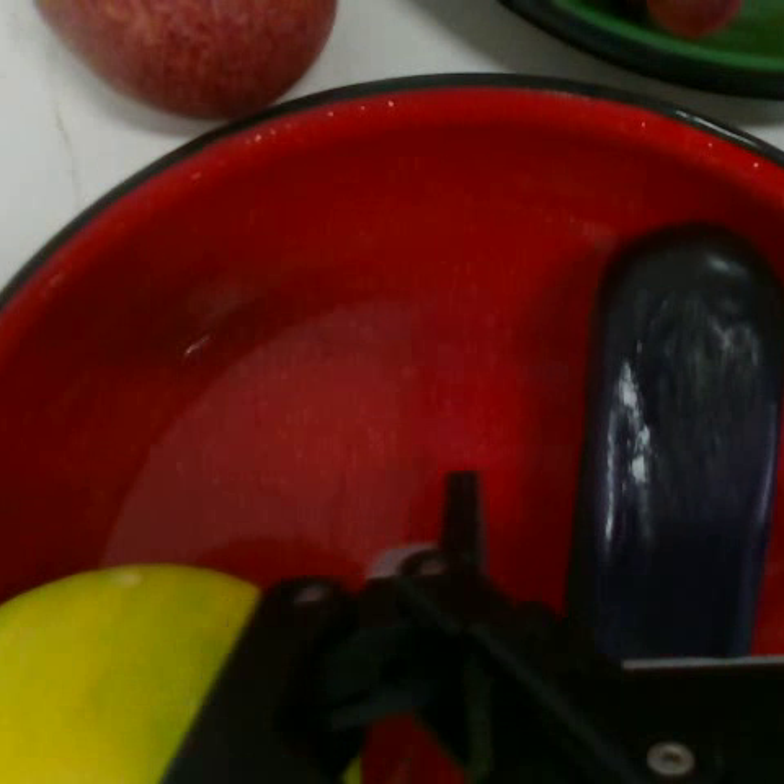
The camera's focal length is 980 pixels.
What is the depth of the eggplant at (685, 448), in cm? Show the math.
Real size ≈ 3.5 cm
Edges: (585, 437), (776, 458)
Size in the image = sqrt((776 - 585)^2 + (458 - 437)^2) = 192 px
Distance = focal length * real size / size in the image = 980 * 3.5 / 192 = 17.9 cm
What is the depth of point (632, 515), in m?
0.18
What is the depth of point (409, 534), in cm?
21.6
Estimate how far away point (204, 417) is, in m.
0.22
